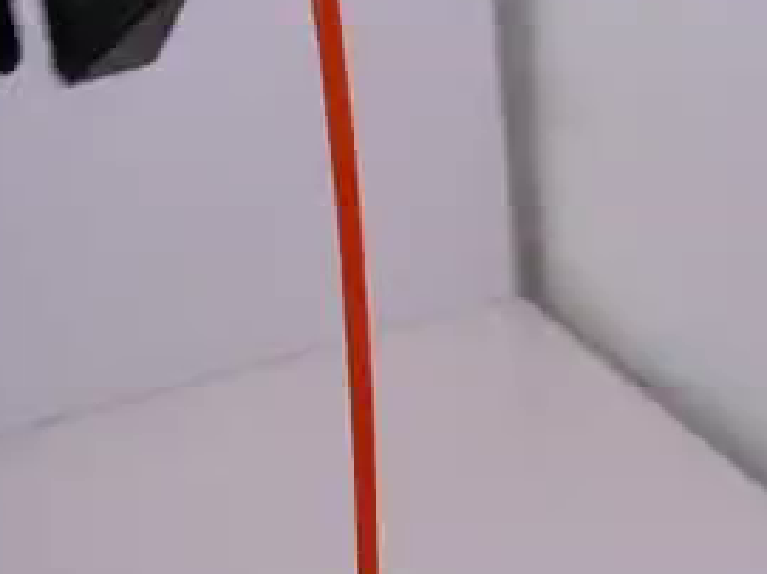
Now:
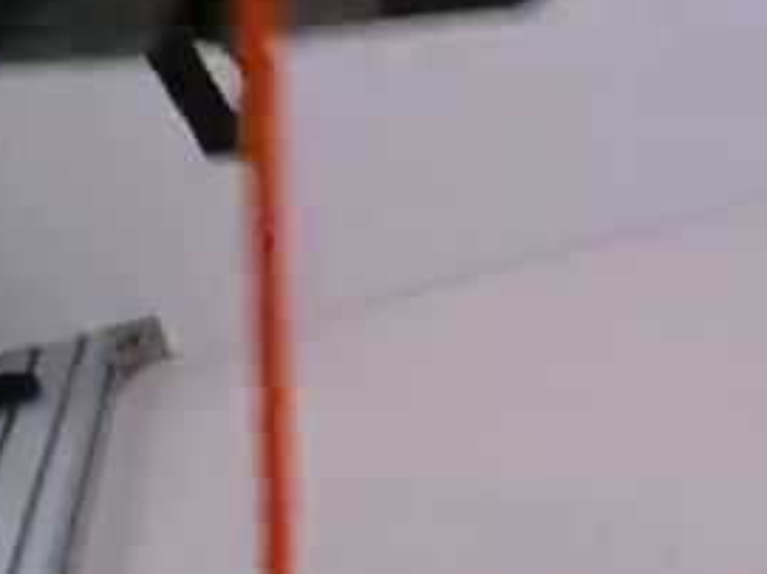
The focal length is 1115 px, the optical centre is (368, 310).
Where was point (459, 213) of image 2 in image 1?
[115, 341]
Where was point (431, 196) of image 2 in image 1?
[88, 325]
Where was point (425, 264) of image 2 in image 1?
[82, 389]
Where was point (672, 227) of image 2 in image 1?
[311, 356]
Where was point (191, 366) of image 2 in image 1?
out of view
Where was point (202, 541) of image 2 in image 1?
out of view
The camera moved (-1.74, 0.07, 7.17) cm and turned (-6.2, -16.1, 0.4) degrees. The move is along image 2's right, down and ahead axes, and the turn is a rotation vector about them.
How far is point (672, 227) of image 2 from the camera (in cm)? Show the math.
Match in image 1: (311, 356)
Lens distortion: small
Corrected for the turn = (311, 356) rotated by (6.2, 16.1, -0.4) degrees = (629, 233)
Parallax in x = 629 - 672 = -43 px
Pixels from centre = 629 - 368 = 261 px
Depth = (focal length × move right - pixels from centre × move ahead) / parallax = (1115 × (-1.74) - 261 × 7.17) / (-43) = (-1940.1 - 1871.37) / (-43) = -3811.47 / (-43) = 88.6 cm
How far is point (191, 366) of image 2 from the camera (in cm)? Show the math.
Match in image 1: out of view, so can't triangulate
Depth by eye ≈ 86.8 cm
